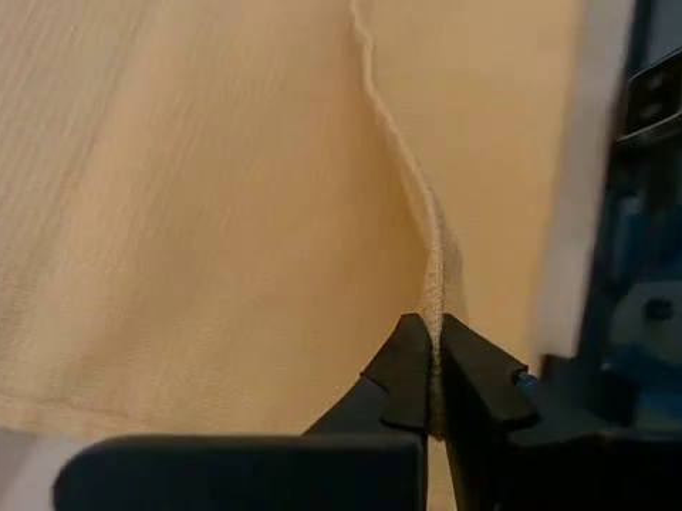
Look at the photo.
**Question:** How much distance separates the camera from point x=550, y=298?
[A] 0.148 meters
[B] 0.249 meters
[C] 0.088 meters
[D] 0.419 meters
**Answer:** B

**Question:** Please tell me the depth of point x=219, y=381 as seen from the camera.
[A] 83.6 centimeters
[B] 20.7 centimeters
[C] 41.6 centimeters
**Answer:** B

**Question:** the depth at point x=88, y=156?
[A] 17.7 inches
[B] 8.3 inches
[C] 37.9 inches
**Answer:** B

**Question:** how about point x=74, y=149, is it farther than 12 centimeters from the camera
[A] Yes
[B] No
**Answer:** A

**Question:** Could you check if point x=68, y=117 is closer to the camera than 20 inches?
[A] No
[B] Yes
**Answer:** B

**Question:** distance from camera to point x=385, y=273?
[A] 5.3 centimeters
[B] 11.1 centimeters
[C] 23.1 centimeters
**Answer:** C

